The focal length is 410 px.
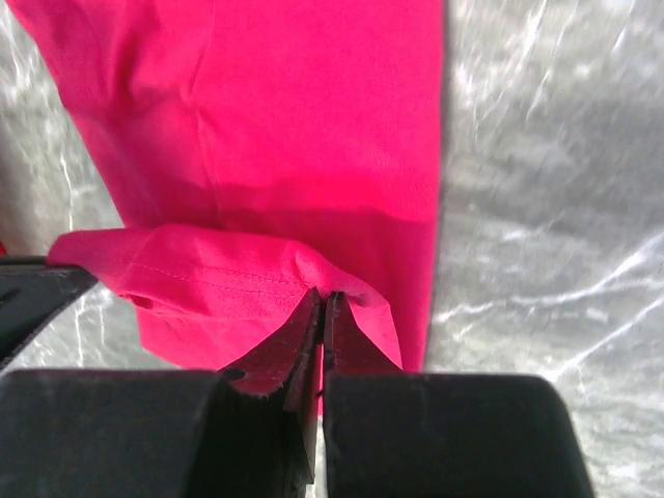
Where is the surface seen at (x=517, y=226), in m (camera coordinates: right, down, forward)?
(0.071, -0.008, 0.164)

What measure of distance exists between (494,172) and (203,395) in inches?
5.81

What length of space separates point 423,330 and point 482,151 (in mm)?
93

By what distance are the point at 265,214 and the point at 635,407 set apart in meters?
0.20

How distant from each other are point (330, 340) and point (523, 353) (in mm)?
140

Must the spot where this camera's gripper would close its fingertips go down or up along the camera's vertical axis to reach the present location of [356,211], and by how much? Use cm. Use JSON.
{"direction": "up", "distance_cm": 3.4}

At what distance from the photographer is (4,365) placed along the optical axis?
0.644ft

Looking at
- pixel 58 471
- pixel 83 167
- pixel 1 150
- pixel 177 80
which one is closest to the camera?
pixel 58 471

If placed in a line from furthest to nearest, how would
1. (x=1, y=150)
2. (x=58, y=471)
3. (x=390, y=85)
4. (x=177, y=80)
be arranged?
(x=1, y=150)
(x=177, y=80)
(x=390, y=85)
(x=58, y=471)

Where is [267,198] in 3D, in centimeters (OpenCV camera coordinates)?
(-3.4, -2.3, 19.2)

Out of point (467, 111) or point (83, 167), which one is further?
point (83, 167)

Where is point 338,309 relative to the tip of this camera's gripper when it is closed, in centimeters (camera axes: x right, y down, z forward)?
(0.5, 0.0, -3.0)

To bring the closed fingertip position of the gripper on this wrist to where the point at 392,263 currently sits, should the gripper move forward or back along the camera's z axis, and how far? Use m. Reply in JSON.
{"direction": "forward", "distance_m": 0.036}

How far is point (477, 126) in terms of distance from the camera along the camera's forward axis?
5.88 inches

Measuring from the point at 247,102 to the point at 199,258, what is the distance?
0.223 feet

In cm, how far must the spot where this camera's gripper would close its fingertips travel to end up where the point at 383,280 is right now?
4.9

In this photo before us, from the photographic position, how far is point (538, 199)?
0.509 feet

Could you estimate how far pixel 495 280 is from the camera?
18.1 cm

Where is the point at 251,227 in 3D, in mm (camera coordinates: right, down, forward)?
(-44, -10, 202)

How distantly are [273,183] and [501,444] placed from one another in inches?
6.66

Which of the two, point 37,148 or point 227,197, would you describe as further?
point 37,148

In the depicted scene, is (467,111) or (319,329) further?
(467,111)

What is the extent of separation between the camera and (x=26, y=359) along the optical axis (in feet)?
1.61

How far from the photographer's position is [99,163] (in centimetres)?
22.8

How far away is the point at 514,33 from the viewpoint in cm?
13.0

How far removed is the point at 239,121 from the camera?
0.17 metres

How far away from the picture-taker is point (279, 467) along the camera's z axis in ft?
0.20
